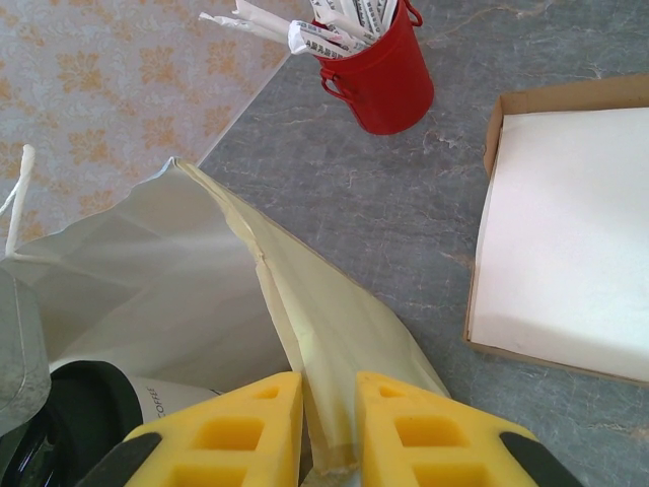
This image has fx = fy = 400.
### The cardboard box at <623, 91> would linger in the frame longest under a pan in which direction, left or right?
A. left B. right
B

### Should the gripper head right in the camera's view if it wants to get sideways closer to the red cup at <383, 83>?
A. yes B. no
A

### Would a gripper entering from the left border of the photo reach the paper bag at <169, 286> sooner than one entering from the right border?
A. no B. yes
B

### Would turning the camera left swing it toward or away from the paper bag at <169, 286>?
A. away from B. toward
B

